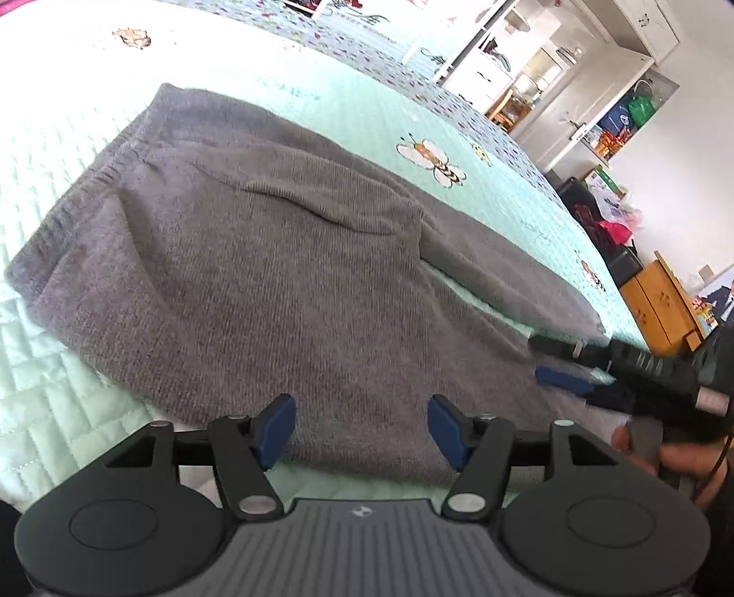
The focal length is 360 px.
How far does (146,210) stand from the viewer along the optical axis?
18.2cm

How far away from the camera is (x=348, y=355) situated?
21.0 cm

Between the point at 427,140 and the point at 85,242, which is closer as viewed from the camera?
the point at 85,242

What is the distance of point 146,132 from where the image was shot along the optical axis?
0.224m

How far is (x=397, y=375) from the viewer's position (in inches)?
8.68

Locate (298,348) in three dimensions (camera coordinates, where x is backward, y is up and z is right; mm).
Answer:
(-195, -27, -38)

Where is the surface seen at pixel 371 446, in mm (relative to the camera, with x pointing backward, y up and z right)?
(-179, -79, 3)

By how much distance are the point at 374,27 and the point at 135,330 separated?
2394 mm

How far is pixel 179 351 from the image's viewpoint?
149 millimetres

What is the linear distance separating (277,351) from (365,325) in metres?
0.066

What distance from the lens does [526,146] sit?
273.7 centimetres

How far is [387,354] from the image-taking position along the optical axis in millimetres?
227

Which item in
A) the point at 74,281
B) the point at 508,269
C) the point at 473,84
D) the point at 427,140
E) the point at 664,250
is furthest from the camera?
the point at 473,84

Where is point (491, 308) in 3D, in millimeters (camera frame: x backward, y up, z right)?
(-347, -9, 126)

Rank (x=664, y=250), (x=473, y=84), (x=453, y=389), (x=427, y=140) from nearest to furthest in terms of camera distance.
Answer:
(x=453, y=389) < (x=427, y=140) < (x=664, y=250) < (x=473, y=84)

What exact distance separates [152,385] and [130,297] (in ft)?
0.147

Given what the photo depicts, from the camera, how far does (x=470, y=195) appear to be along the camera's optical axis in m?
0.548

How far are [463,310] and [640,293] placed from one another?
153.6 centimetres

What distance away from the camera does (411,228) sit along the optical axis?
11.78 inches

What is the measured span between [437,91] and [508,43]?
176.6 centimetres

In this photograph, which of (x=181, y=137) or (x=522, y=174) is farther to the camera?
(x=522, y=174)

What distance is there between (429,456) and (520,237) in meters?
0.492
